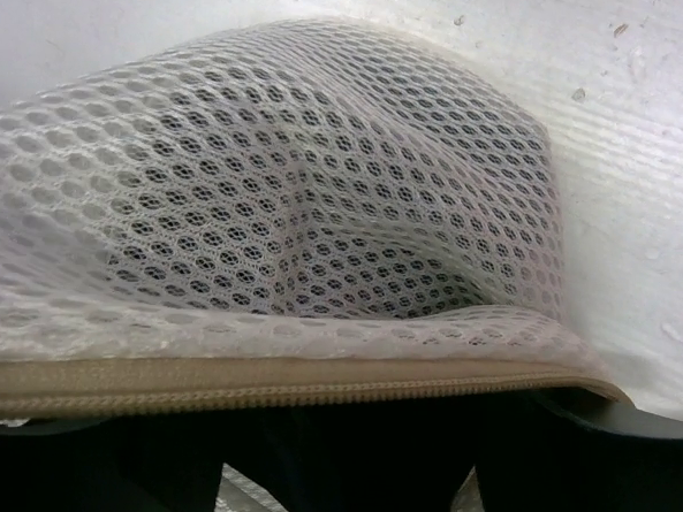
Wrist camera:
(1) Not the pixel distance, the real one: how far is the spot at (551,147) from the spot at (612,209)? [centimeters]
Solution: 2.6 cm.
(2) Could you work out the distance between the spot at (674,75) and the spot at (460,300)? [centimeters]
Solution: 8.5 cm.
(3) Which is closer to where the photo was taken from, the spot at (674,75) or the spot at (7,190)?
Solution: The spot at (7,190).
(4) Compute the depth of the spot at (612,209) in camera coordinates. [centimeters]
Solution: 13.1 cm.
(5) Of the spot at (640,124) and the spot at (104,345), which lies nearer to the camera?
Solution: The spot at (104,345).
(6) Between the spot at (104,345) and the spot at (640,124), how far is it? [centimeters]
Solution: 14.2 cm.
(7) What's the depth of the spot at (460,300) in this frame? [centimeters]
Solution: 12.0 cm.
